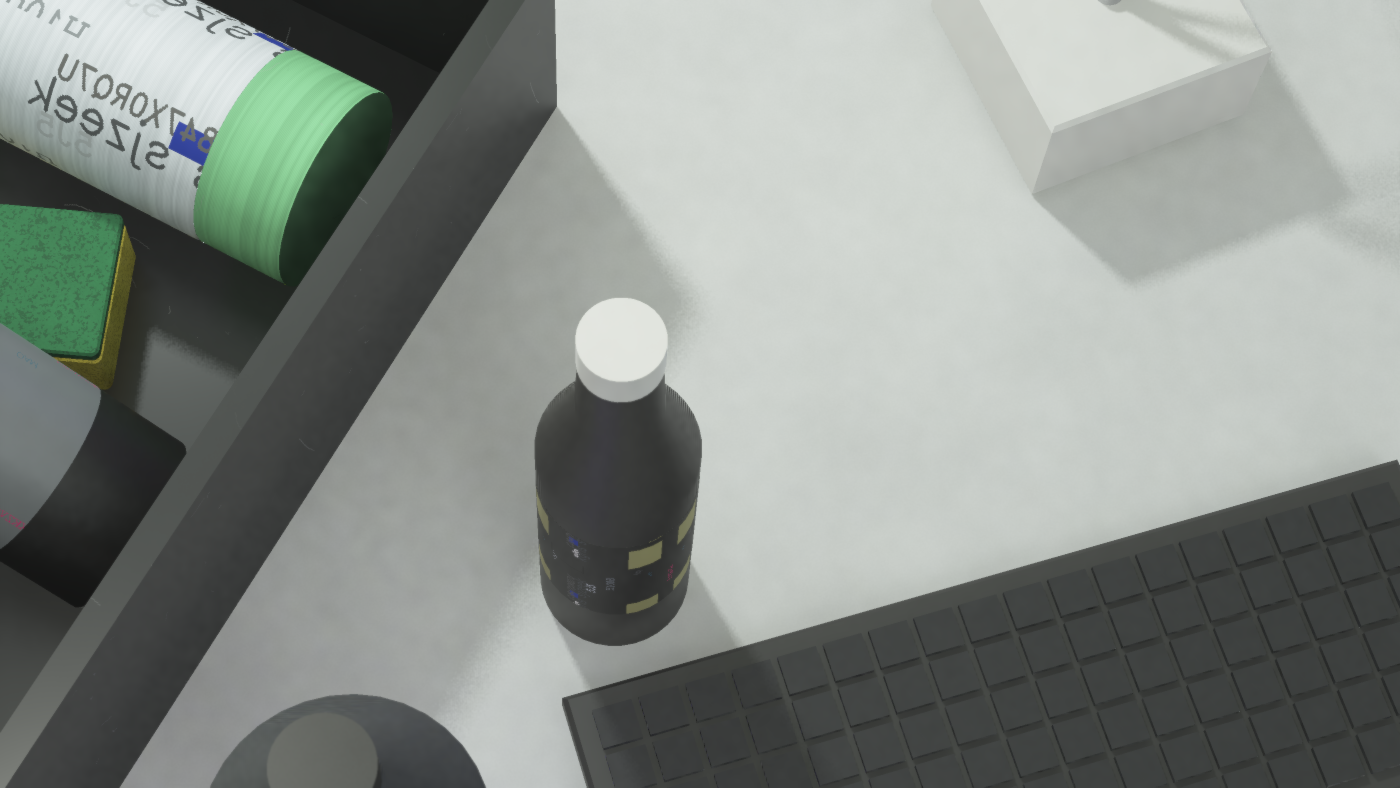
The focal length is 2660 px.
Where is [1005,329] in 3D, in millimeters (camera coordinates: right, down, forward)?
(129, -27, 1126)

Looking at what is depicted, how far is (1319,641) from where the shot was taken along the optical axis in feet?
3.483

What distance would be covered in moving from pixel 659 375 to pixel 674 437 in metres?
0.057

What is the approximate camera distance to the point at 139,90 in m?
1.055

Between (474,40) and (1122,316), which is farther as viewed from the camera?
(1122,316)

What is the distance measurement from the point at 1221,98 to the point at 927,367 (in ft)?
0.574

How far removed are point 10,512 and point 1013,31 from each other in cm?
45.3

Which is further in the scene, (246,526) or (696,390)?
(696,390)

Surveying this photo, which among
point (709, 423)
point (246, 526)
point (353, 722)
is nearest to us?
point (353, 722)

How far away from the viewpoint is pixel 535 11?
1061mm

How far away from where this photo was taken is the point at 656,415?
899 mm

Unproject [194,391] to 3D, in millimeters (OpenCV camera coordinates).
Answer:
(-208, -1, 1097)

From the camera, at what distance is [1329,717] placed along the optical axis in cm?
104.6

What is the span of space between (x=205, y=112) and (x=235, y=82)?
0.056 ft

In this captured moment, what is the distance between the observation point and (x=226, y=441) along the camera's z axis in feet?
3.159

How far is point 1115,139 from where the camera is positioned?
3.721 feet

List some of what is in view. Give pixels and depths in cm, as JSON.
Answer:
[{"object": "bottle", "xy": [617, 482], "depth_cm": 92.0}]

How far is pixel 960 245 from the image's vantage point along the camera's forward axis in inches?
44.91
